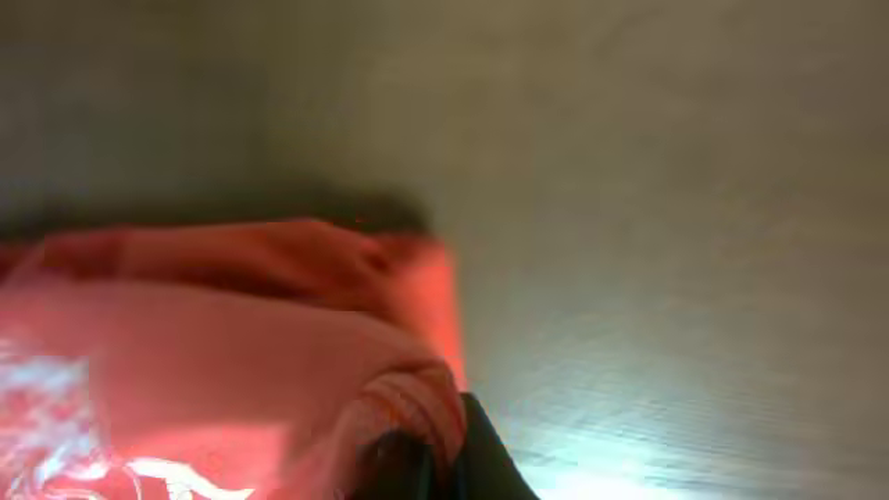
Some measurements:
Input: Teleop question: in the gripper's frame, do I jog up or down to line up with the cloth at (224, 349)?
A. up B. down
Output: B
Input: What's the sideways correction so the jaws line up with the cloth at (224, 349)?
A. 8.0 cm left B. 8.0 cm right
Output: A
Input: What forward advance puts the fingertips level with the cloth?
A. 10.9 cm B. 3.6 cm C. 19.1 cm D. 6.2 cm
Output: D
